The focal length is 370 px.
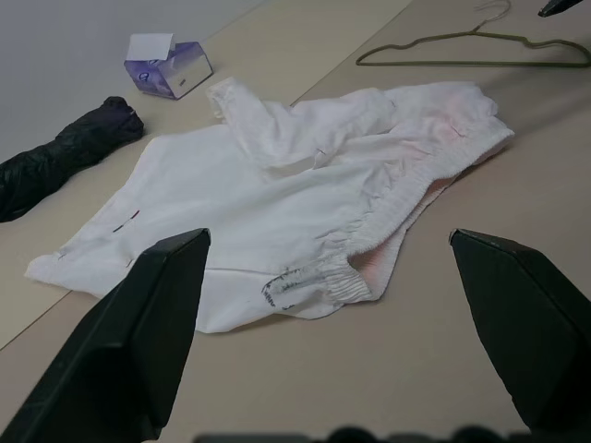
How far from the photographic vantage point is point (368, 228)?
0.966 ft

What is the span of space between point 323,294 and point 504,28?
0.453 meters

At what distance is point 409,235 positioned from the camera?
0.961 feet

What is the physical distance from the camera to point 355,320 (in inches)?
10.14

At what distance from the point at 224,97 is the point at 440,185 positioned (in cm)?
28.3

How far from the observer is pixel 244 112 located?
438mm

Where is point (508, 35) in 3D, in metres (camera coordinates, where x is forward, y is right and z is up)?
(0.459, 0.275, 0.238)

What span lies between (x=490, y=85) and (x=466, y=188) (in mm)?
168

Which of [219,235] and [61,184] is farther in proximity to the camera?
[61,184]

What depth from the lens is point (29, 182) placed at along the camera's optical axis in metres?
0.479

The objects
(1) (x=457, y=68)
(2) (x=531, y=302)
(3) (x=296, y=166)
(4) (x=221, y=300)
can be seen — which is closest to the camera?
(2) (x=531, y=302)

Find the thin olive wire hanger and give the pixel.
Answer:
(472, 38)

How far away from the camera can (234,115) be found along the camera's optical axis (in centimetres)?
44.0

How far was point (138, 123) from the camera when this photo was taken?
1.748ft

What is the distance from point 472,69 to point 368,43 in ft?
0.582

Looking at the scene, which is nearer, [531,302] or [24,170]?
[531,302]

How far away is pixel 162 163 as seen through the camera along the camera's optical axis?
0.445 metres

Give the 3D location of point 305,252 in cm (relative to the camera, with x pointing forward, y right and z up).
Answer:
(28.9, 0.9, -2.4)
